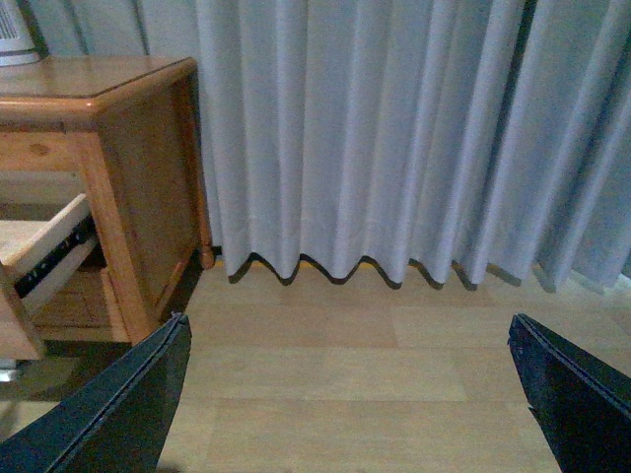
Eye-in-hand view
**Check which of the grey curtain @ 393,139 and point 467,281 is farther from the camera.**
point 467,281

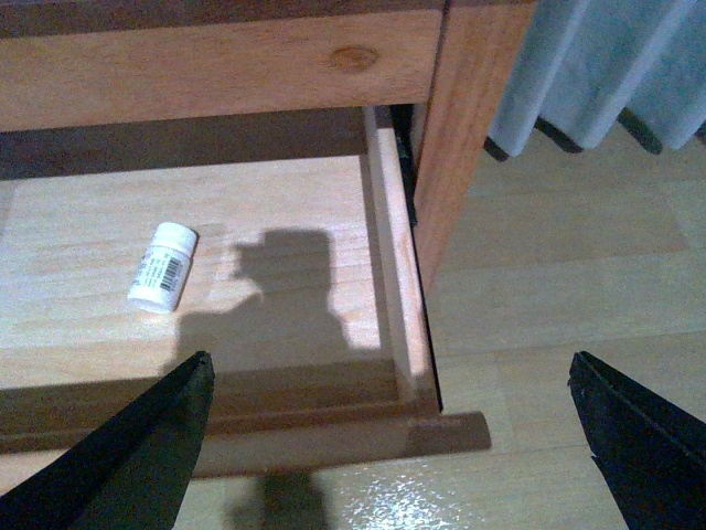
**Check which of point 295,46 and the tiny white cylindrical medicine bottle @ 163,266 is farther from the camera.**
tiny white cylindrical medicine bottle @ 163,266

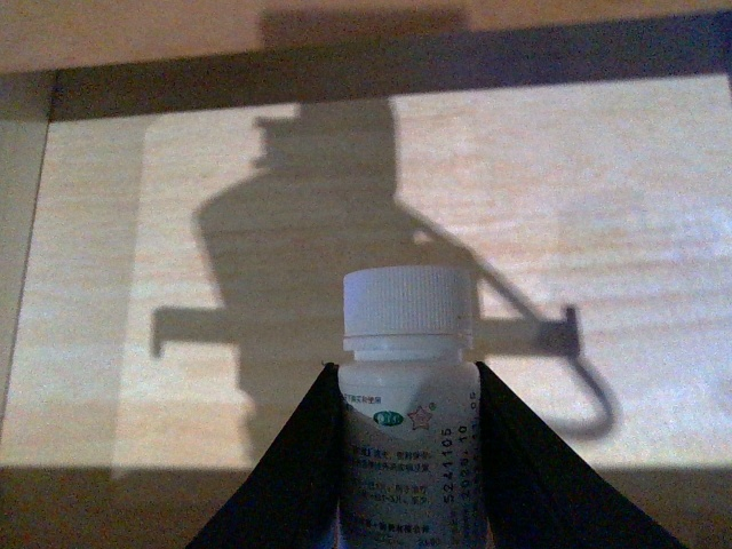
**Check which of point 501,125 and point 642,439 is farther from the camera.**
point 501,125

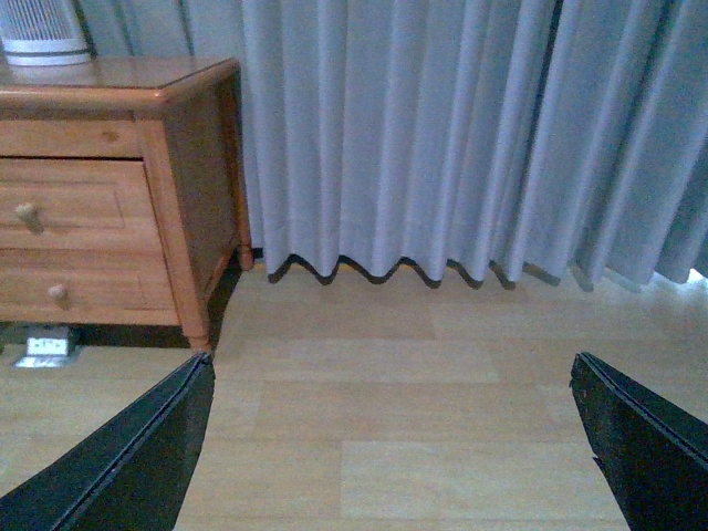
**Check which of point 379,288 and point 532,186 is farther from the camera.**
point 379,288

